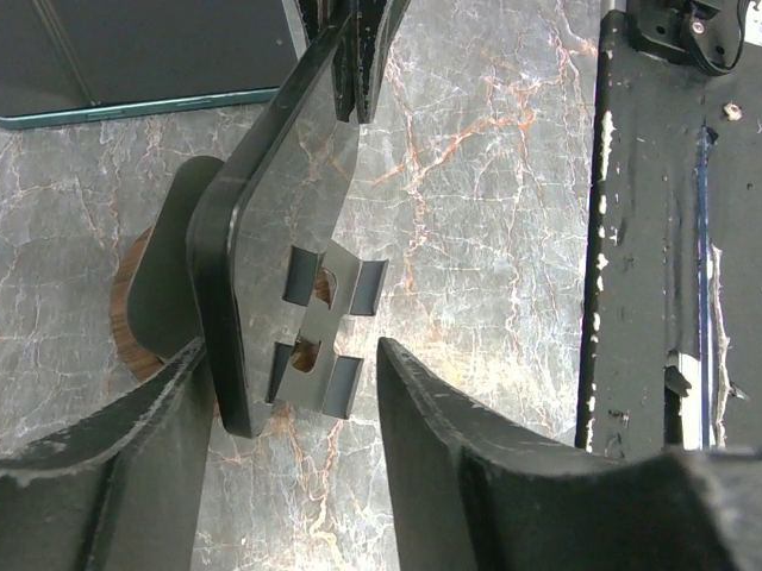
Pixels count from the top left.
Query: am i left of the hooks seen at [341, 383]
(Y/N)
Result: Y
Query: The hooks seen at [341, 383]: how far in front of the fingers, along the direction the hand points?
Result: About 2.1 cm, forward only.
